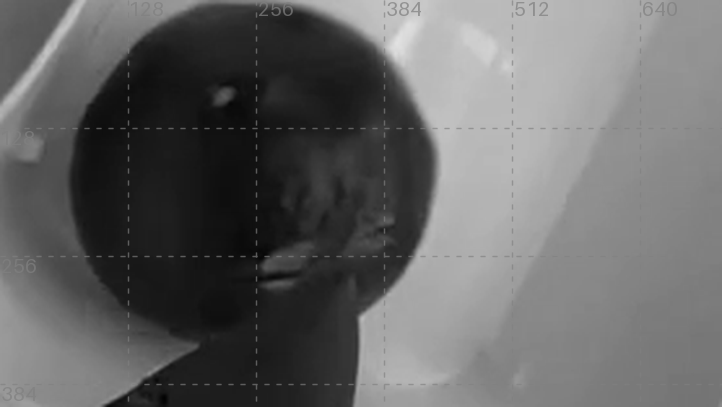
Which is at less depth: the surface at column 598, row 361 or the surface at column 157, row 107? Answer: the surface at column 157, row 107
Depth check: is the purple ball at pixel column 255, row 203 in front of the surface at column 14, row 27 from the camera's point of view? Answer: yes
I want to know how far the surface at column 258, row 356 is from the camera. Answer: about 8.4 cm
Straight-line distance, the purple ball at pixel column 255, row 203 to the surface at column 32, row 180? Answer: about 5.0 cm
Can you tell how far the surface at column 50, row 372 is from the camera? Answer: about 12.5 cm
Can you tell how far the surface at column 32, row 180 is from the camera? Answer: about 17.0 cm
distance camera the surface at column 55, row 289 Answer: about 15.0 cm
